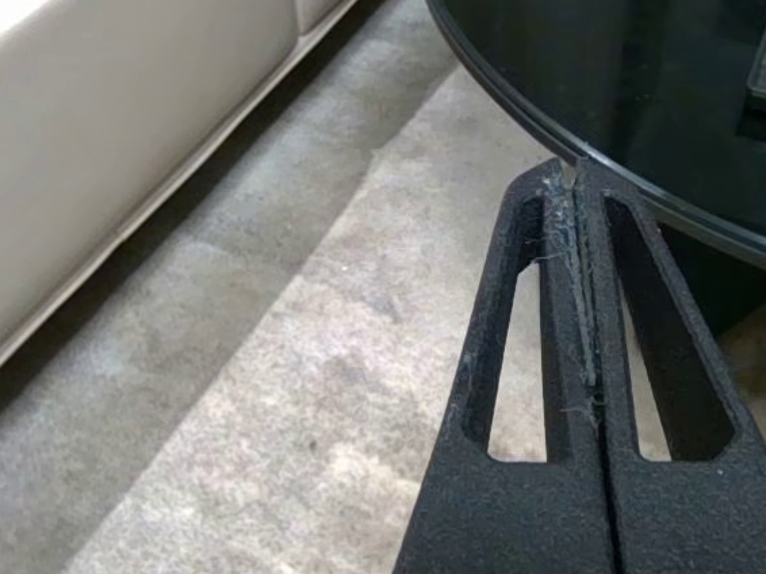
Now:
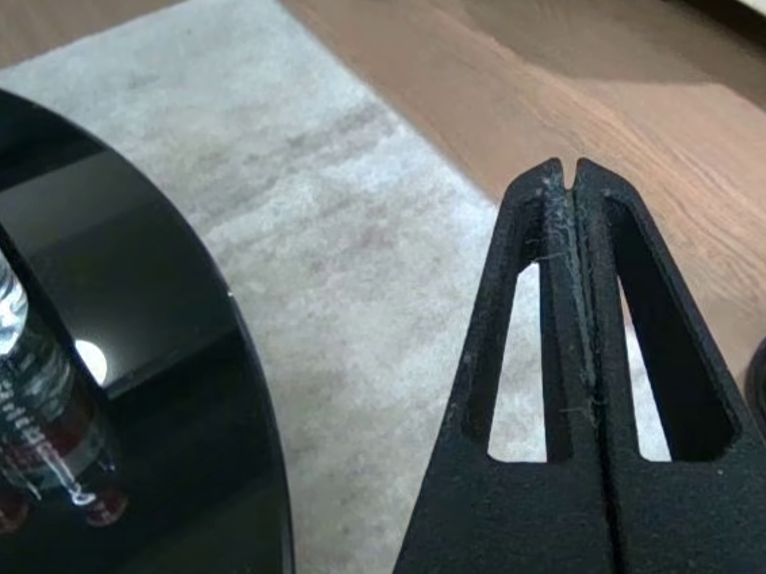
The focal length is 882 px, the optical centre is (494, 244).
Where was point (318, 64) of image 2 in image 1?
hidden
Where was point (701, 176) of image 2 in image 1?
hidden
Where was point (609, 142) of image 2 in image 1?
hidden
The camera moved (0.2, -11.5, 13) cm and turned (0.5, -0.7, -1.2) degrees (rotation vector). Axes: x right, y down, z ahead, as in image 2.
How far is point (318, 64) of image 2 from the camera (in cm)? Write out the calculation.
Match in image 1: hidden, so can't triangulate
Depth by eye ≈ 139.0 cm
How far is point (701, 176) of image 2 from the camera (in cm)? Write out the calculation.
Match in image 1: hidden, so can't triangulate
Depth by eye ≈ 121.4 cm
